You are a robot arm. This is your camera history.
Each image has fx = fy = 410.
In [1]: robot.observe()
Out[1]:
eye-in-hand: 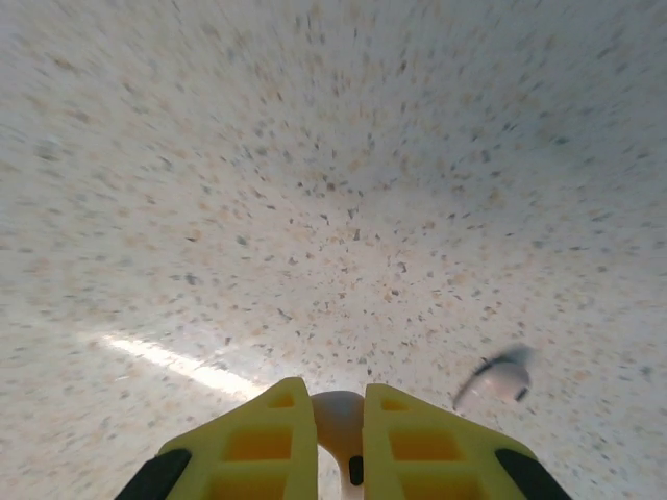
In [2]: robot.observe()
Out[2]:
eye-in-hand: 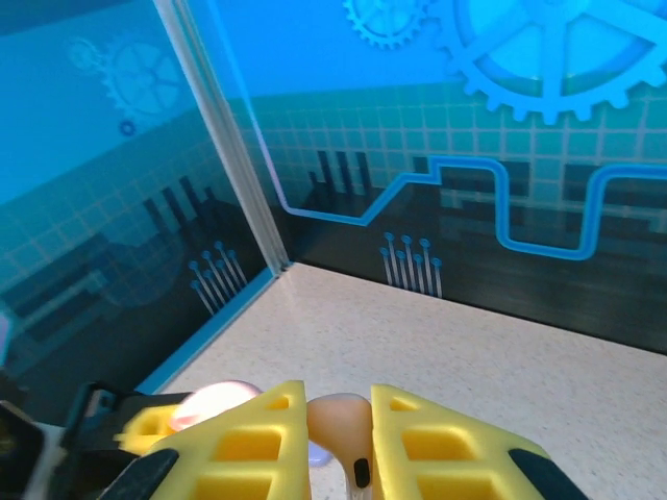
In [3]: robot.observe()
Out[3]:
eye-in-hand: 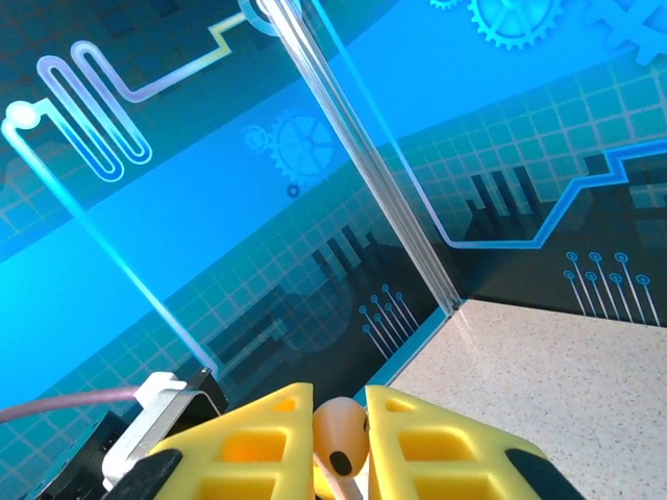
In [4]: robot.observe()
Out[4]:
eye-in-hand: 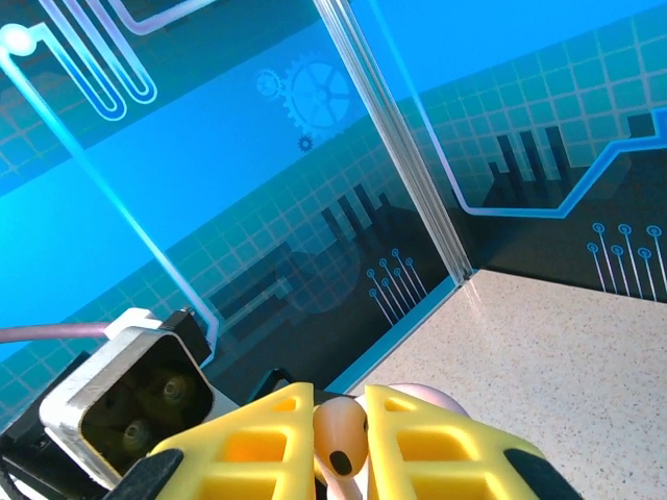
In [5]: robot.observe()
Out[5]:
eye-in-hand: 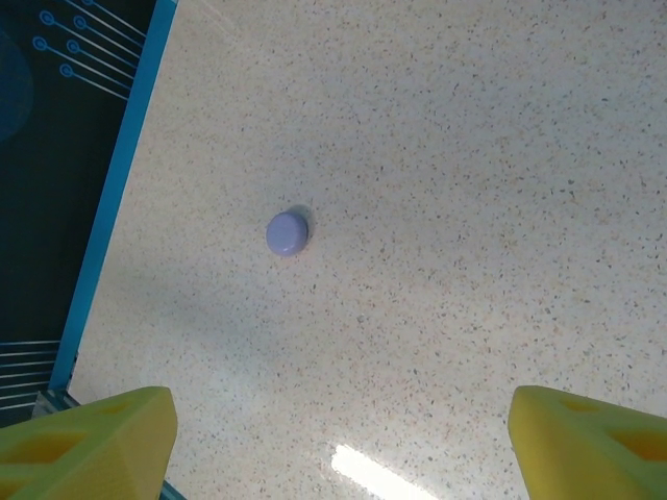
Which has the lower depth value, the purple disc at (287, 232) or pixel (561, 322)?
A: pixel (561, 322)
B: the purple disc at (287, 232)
A
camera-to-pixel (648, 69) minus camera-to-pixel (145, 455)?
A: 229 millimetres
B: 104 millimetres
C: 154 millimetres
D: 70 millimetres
A
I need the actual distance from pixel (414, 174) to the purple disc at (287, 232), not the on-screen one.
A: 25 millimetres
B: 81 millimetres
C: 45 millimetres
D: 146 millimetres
D
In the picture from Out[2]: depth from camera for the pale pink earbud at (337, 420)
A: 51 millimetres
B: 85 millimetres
B
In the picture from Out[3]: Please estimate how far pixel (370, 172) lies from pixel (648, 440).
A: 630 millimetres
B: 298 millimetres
A
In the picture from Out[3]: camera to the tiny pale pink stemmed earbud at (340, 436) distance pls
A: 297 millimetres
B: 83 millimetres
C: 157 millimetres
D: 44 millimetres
B
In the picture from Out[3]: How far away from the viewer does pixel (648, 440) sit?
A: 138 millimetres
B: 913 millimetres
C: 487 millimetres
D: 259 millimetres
C
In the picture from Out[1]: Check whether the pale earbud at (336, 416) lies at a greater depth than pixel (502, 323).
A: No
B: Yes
A
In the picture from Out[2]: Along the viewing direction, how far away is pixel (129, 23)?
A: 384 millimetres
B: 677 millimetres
B
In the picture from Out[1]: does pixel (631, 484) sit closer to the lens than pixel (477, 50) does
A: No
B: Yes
A
